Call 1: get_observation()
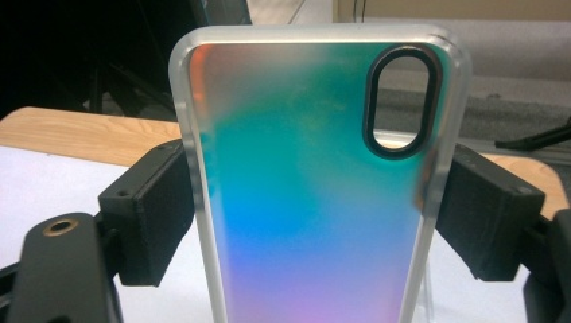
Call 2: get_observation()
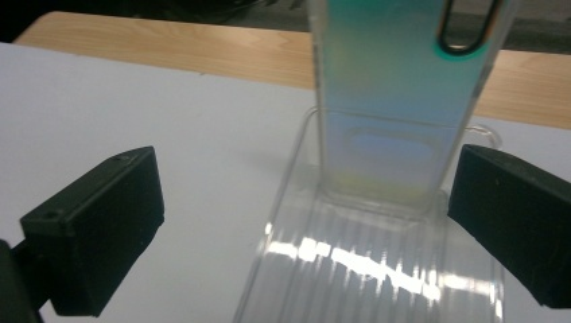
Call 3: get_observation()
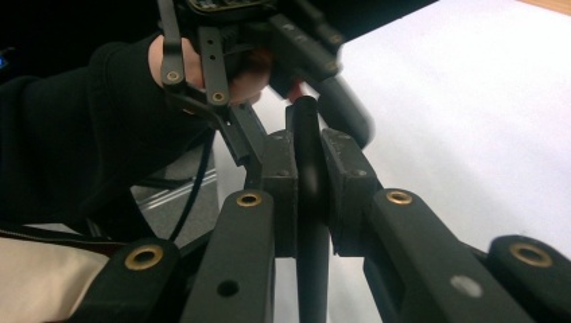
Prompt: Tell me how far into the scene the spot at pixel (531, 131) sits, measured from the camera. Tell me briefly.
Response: It's roughly 27.9cm from the lens.

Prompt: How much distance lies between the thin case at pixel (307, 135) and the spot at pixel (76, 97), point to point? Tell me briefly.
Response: Roughly 24.5cm in a straight line.

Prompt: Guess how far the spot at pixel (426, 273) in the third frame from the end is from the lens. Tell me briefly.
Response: It's roughly 23.9cm from the lens.

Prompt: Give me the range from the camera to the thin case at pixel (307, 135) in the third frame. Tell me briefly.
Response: It's 11.1cm away.

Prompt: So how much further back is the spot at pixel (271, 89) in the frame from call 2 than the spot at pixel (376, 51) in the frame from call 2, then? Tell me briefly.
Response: Around 15.7cm deeper.

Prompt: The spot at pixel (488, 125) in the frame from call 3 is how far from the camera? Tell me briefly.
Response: Roughly 29.9cm.

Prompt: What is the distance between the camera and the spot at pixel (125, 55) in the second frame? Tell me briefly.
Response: Maybe 40.0cm.

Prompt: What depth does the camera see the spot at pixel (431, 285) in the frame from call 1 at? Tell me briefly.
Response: That's 23.2cm.

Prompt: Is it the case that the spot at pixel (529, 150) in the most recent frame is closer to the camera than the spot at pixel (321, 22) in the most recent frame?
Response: No

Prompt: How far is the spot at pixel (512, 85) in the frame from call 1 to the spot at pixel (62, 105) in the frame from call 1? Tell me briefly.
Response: They're about 205.7cm apart.

